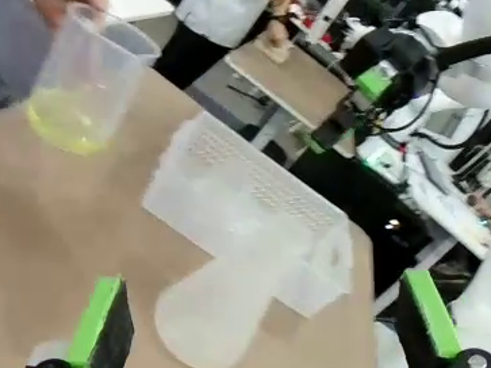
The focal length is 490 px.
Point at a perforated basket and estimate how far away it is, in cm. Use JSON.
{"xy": [211, 175], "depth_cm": 75.7}
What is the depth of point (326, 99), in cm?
217.9
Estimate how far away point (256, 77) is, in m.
1.765
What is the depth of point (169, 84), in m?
0.931
